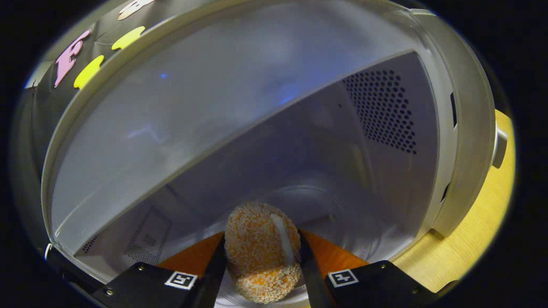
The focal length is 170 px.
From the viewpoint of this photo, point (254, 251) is 0.100 metres away.
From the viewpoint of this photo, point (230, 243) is 0.105 metres away.
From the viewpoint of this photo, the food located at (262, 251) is 0.100 metres away.
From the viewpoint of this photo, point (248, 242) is 0.104 metres away.
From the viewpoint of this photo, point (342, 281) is 0.061 metres away.
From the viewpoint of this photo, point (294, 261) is 0.100 metres away.
